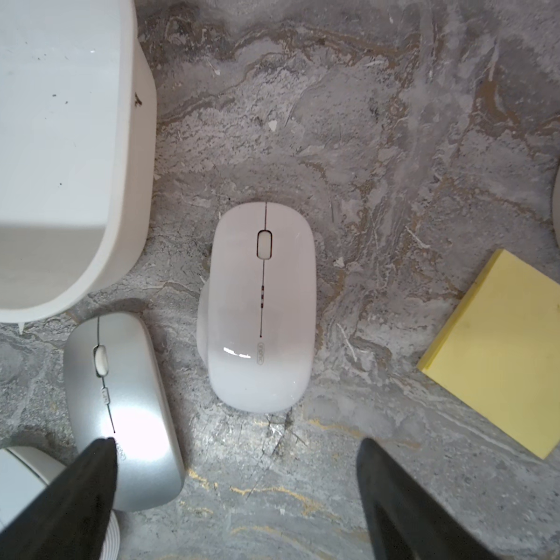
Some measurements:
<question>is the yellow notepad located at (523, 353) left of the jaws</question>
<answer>No.</answer>
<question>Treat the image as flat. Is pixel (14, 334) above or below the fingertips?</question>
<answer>Above.</answer>
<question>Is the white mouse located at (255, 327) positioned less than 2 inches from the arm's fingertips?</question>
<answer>No.</answer>
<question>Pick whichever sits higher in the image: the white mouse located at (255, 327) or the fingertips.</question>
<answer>The white mouse located at (255, 327).</answer>
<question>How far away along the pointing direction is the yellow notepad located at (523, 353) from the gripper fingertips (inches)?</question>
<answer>2.8</answer>
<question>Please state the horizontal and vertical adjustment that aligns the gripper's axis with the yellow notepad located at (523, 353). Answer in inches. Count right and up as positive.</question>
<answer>6.0, -0.8</answer>
